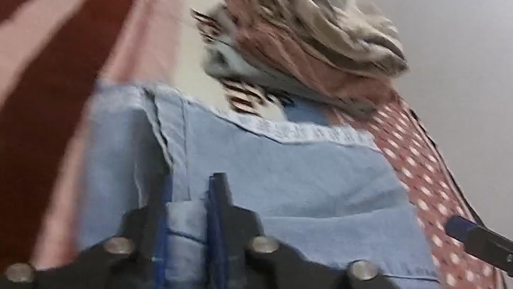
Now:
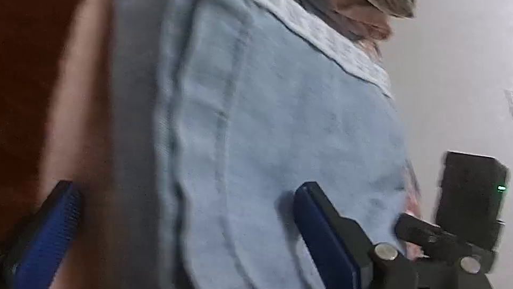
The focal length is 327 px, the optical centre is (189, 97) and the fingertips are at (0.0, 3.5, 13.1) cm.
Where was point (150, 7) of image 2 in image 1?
[110, 141]
